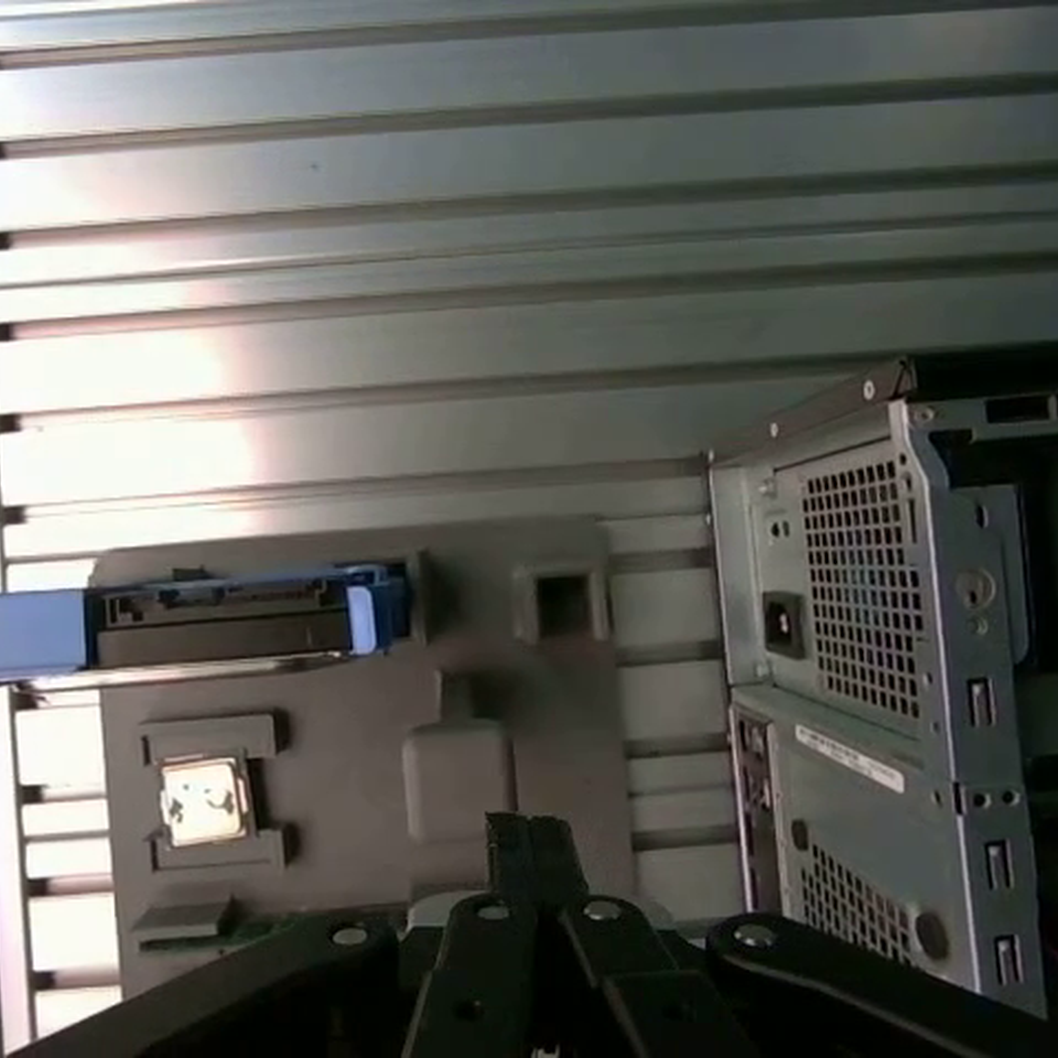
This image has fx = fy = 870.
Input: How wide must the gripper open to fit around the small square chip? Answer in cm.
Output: About 3.6 centimetres
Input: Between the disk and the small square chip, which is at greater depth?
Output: The small square chip
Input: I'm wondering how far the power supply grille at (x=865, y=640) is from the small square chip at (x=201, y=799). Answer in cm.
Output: About 25.6 centimetres
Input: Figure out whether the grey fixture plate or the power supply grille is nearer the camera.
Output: The grey fixture plate
